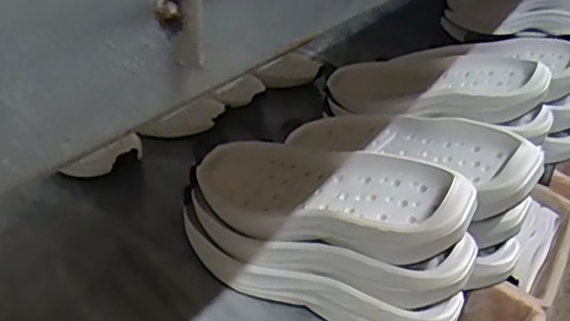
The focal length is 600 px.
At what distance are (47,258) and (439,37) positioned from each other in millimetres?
961

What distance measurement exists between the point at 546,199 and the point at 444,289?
1227mm

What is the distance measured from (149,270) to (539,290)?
1.03 metres

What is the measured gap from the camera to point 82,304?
1.826 feet

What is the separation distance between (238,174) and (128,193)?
0.17 metres

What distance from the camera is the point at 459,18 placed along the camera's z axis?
1282 millimetres

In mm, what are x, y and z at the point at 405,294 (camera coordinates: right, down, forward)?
(101, 112, 507)

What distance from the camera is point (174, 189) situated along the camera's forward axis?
28.20 inches

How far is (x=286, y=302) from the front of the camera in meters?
0.57

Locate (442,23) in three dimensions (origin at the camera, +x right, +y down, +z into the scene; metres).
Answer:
(0.336, -0.291, 1.282)

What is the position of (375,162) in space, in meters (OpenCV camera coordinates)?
(0.082, 0.002, 0.550)

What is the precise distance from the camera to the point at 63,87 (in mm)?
83

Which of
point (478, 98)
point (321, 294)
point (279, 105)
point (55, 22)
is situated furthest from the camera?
point (279, 105)

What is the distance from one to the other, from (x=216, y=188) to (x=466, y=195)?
251 millimetres

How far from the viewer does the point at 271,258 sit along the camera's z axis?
0.56m

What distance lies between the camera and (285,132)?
2.420ft

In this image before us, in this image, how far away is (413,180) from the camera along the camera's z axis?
523 millimetres

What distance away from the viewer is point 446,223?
0.46 metres

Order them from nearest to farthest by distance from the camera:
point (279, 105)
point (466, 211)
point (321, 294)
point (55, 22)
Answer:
point (55, 22), point (466, 211), point (321, 294), point (279, 105)

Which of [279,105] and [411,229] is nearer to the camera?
[411,229]

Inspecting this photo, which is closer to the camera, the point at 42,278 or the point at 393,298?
the point at 393,298

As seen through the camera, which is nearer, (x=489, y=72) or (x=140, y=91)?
(x=140, y=91)

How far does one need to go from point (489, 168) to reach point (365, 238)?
143mm
